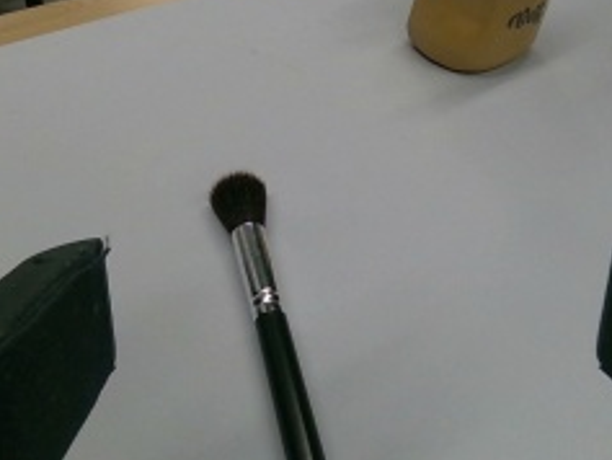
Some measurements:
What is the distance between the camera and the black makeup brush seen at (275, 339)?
0.198 m.
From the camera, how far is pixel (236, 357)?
0.203 m.
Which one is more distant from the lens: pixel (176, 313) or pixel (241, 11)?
Pixel (241, 11).
